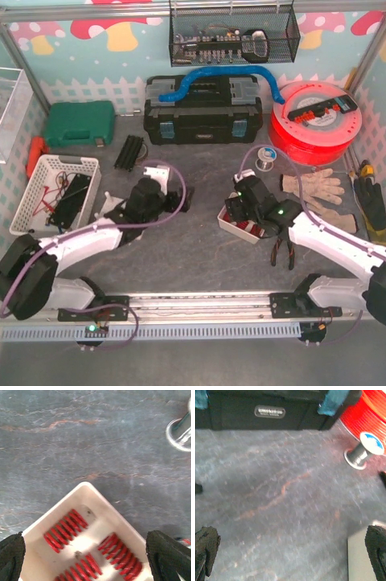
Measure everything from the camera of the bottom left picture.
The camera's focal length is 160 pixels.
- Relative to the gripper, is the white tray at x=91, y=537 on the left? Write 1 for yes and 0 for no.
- 0
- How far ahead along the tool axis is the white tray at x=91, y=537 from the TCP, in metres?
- Approx. 0.089 m.
